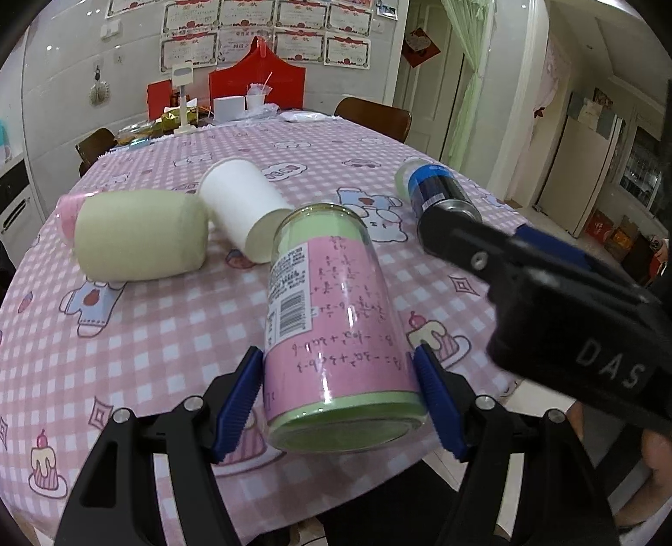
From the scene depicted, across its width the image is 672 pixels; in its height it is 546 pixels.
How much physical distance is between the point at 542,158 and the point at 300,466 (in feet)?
11.55

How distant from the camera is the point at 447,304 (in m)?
0.21

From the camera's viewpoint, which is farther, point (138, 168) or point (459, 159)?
point (459, 159)

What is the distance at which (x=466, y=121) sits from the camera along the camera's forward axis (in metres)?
1.75

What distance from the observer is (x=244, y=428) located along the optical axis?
0.393 feet

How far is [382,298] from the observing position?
0.12m

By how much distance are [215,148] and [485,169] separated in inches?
85.39

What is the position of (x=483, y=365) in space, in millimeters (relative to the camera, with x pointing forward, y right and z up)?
(164, 108, -67)

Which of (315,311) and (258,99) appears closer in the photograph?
(315,311)

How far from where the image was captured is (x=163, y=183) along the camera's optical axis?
1.134 ft

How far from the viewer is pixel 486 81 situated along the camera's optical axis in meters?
1.50

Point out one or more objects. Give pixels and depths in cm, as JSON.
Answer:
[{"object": "pink checked tablecloth", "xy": [161, 337], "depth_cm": 15.3}, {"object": "pale green cushion", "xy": [140, 238], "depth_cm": 15.1}, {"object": "black-and-blue can", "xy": [439, 199], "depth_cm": 22.5}, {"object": "cup", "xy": [335, 320], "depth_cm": 9.9}]

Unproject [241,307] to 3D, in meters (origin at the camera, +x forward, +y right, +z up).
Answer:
(0.184, -0.068, -0.025)

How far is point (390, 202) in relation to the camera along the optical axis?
34.2cm

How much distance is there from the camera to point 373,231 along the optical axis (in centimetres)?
27.9

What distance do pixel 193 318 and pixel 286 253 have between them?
0.09 meters

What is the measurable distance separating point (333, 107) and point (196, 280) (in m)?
1.45

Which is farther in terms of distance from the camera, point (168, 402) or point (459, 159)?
point (459, 159)
